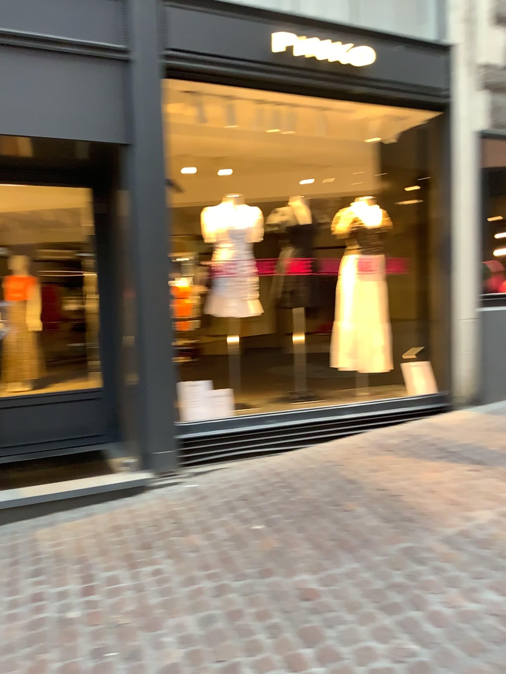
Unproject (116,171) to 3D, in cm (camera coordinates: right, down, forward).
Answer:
(-99, -115, 406)

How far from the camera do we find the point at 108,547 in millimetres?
2941

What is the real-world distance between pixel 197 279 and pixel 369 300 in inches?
59.3

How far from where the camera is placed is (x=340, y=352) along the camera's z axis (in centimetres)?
495

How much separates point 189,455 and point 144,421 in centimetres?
48

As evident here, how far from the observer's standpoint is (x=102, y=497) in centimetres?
362

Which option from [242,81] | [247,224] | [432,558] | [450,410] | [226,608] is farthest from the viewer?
[450,410]

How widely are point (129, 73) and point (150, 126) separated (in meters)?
0.37

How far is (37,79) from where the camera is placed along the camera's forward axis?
11.5 ft

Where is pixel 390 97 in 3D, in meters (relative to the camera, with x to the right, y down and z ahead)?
(1.13, -1.90, 4.56)

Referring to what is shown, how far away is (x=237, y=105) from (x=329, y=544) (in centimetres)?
328

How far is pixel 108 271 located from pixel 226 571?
9.42 feet

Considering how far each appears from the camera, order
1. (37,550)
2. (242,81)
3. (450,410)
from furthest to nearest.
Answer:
(450,410)
(242,81)
(37,550)

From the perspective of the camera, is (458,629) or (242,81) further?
(242,81)

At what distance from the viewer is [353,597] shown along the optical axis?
2.29m

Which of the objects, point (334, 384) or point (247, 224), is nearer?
point (247, 224)

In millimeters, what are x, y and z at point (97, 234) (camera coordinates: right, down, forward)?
(-1330, -822, 4812)

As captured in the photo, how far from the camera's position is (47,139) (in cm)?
359

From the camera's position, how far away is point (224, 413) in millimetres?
4180

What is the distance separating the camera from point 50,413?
14.7 ft

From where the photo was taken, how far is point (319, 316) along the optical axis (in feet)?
15.9

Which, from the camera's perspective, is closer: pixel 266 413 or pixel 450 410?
pixel 266 413

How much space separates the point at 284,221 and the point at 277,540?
8.80 ft
